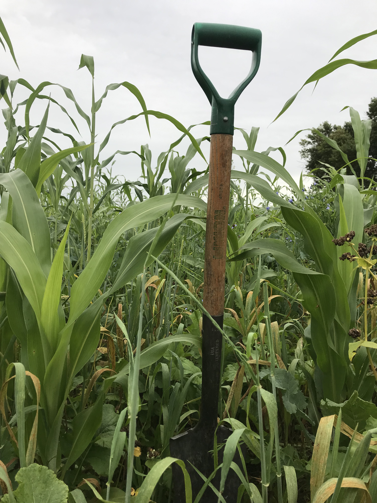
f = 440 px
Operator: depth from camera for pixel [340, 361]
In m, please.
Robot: It's about 0.828m away.
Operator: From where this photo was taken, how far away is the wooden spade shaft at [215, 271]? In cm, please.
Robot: Approximately 76.7cm.
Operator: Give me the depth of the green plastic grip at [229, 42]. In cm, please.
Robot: I'd say 76.7cm.
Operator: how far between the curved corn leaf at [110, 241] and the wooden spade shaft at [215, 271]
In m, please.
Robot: Around 0.189m.
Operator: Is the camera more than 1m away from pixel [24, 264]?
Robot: No
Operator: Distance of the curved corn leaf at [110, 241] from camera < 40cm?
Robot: No
